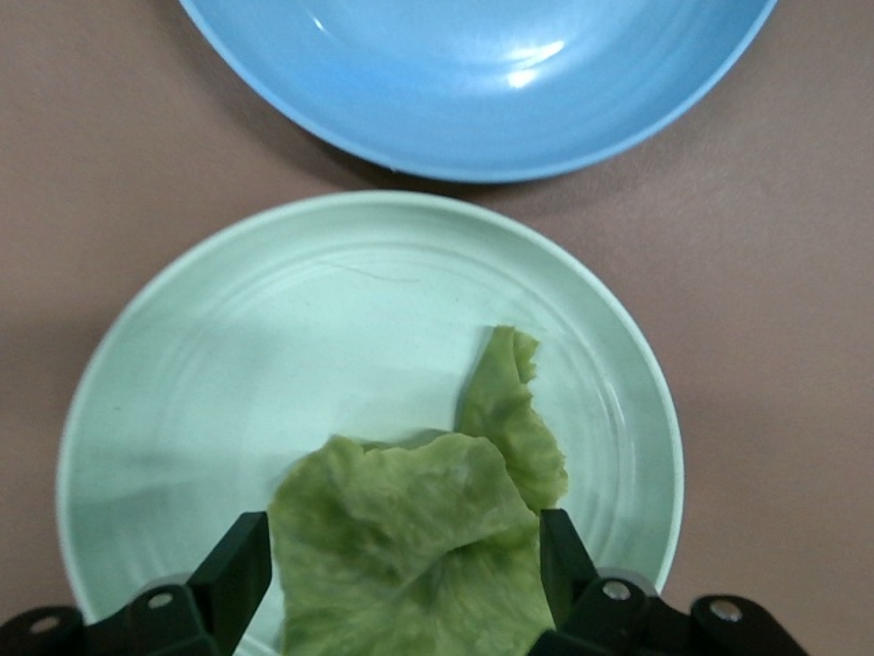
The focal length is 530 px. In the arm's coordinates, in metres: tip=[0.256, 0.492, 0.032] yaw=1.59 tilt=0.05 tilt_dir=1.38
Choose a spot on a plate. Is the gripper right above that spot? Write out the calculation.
Plate: at (337, 313)
Where the gripper would land: (406, 487)
Offset right in the picture ≈ -0.024 m
Offset up in the picture ≈ 0.061 m
Picture right, in the arm's axes = (cos(yaw), sin(yaw)) = (cos(1.59), sin(1.59)) = (-0.019, 1.000)
Picture up, in the arm's axes = (-sin(yaw), cos(yaw)) = (-1.000, -0.019)
Move = offset right × picture right + offset up × picture up = -0.024 × (-0.019, 1.000) + 0.061 × (-1.000, -0.019) = (-0.061, -0.025) m
New position = tip + move = (0.256, 0.492) + (-0.061, -0.025) = (0.195, 0.467) m
Length of the move = √((-0.061)² + (-0.025)²) = 0.066 m
Lined up (within 0.02 m)? 0.066 ≥ 0.02, so no
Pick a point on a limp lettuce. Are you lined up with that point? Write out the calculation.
Limp lettuce: at (404, 547)
Where the gripper would land: (406, 487)
Offset right in the picture ≈ 0.000 m
Offset up in the picture ≈ -0.021 m
Picture right, in the arm's axes = (cos(yaw), sin(yaw)) = (cos(1.59), sin(1.59)) = (-0.019, 1.000)
Picture up, in the arm's axes = (-sin(yaw), cos(yaw)) = (-1.000, -0.019)
Move = offset right × picture right + offset up × picture up = 0.000 × (-0.019, 1.000) + (-0.021) × (-1.000, -0.019) = (0.021, 0.000) m
New position = tip + move = (0.256, 0.492) + (0.021, 0.000) = (0.277, 0.492) m
Length of the move = √(0.021² + 0.000²) = 0.021 m
Lined up (within 0.02 m)? 0.021 ≥ 0.02, so no
